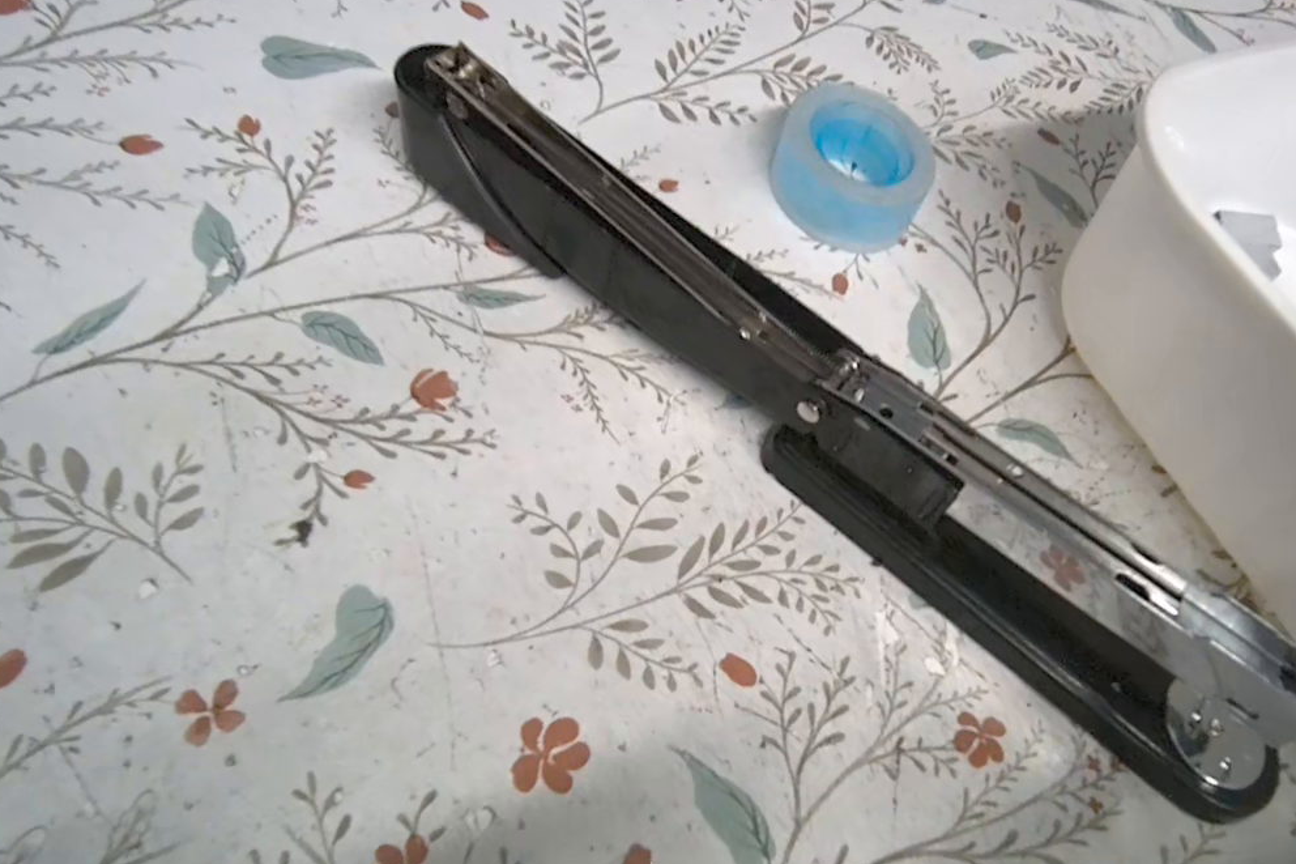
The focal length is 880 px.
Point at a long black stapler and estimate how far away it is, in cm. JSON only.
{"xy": [1188, 685], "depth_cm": 21.2}
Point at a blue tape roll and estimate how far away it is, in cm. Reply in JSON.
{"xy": [848, 167], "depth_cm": 29.3}
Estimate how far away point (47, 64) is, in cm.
24.1
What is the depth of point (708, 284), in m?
0.226
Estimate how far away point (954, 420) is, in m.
0.221
